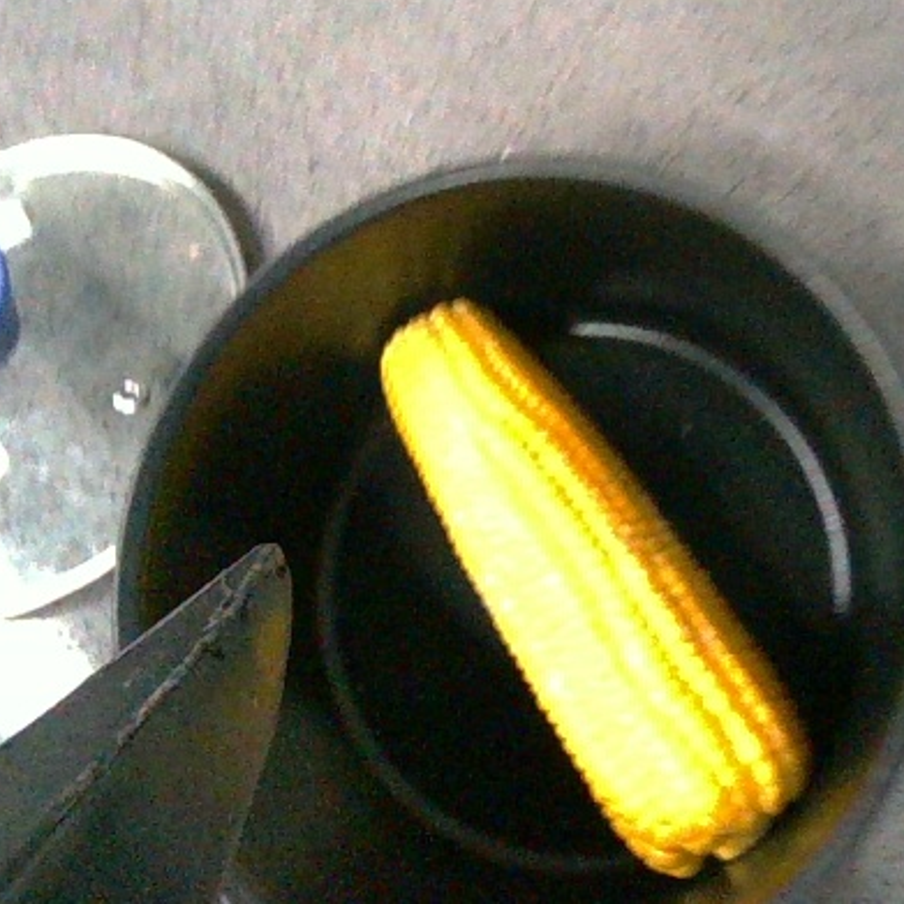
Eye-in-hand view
Input: Jaw opening for the corn in millimeters?
Output: 47 mm
Input: How far away does the corn sit from the point where this was shot in millimeters?
Output: 195 mm
Input: How long is the corn, as best you can tell in millimeters?
Output: 147 mm
